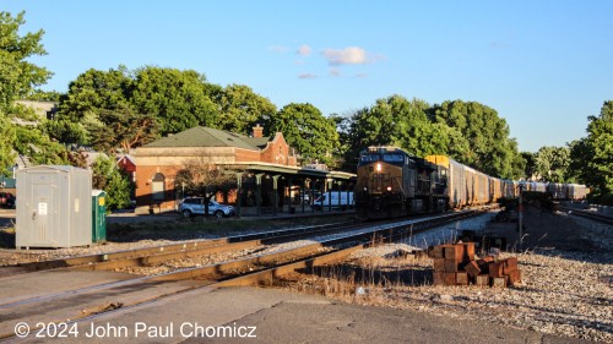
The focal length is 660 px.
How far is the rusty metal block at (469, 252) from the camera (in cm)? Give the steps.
Edge pixels: (468, 242), (471, 260)
Real span ≈ 33.1 cm
Span in the image = sqrt((471 - 468)^2 + (260 - 242)^2) = 18 px
Distance from the camera = focal length * real span / span in the image = 660 * 33.1 / 18 = 1213.7 cm
